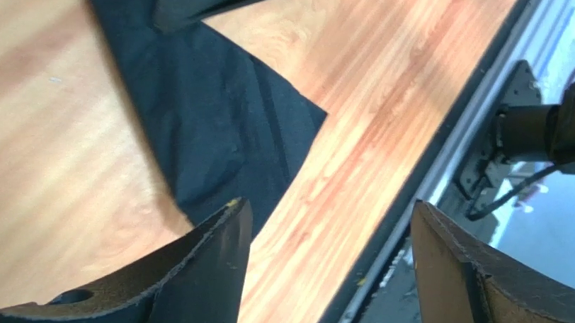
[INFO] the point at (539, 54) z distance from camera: 0.57 m
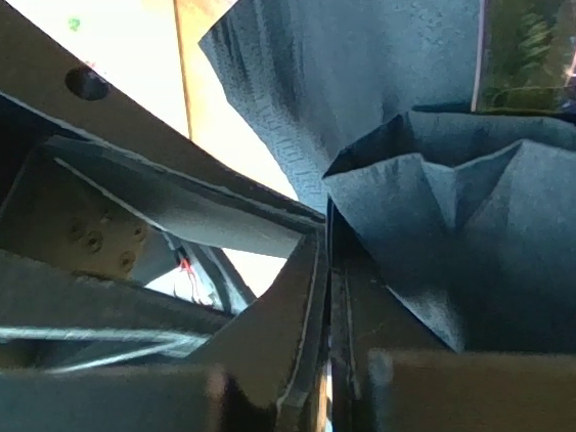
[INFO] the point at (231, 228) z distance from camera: 0.17 m
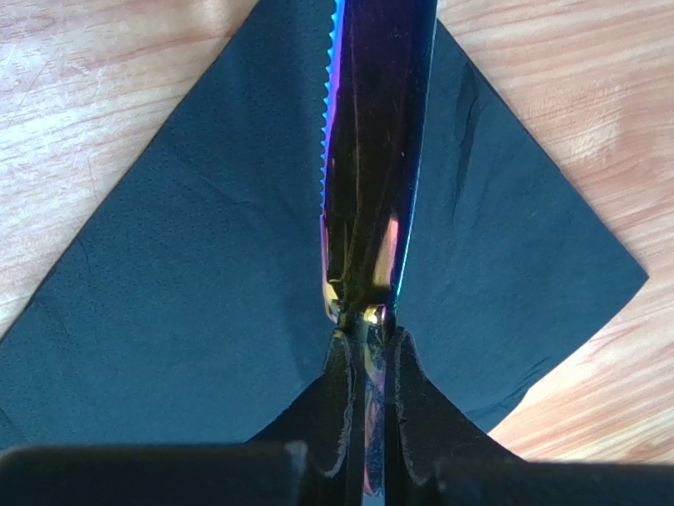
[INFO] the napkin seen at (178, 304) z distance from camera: 0.18 m
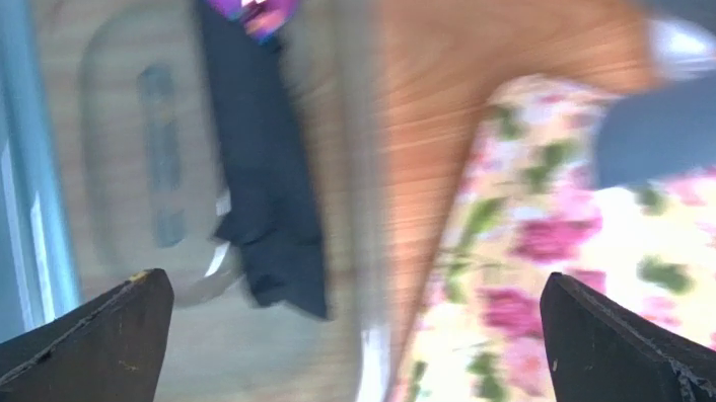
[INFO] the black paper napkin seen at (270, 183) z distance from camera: 0.39 m
